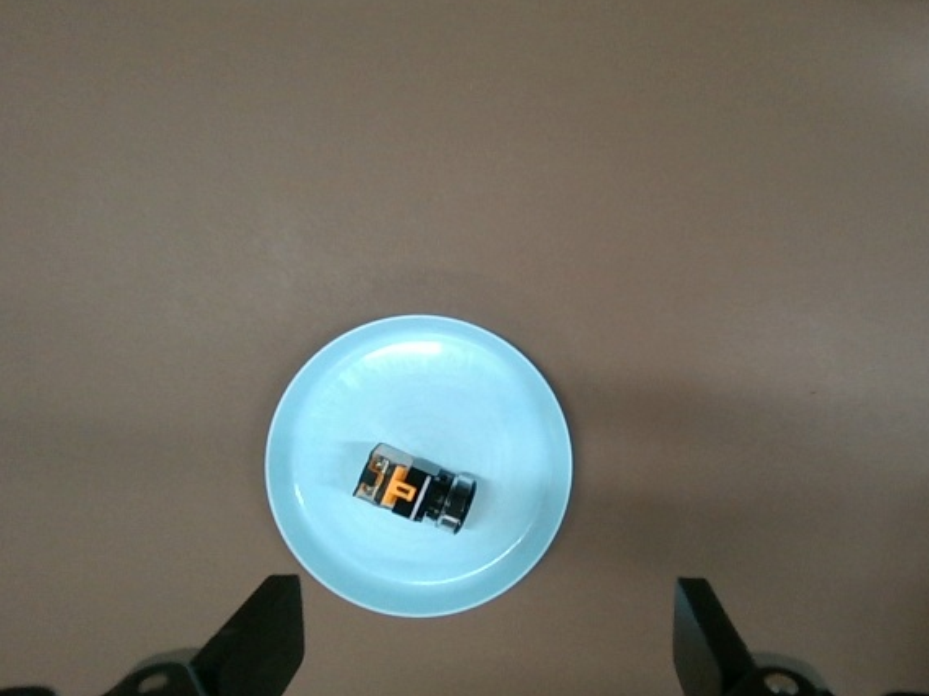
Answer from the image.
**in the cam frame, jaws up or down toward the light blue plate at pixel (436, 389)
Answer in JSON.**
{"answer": "up"}

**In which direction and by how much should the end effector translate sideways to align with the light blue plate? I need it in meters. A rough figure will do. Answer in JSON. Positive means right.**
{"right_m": -0.05}

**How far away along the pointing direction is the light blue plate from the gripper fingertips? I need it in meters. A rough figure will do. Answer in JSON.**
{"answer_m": 0.24}

